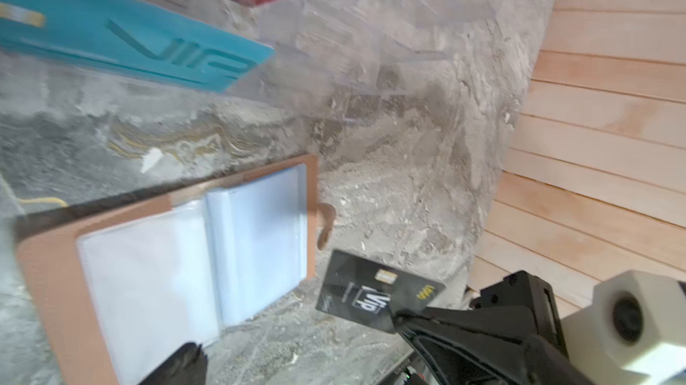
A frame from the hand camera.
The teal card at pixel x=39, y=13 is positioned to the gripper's left.
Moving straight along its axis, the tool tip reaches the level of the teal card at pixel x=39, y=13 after 1.7 inches.
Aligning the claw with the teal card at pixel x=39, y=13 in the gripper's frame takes 3.8 inches to the left and 3.3 inches up.
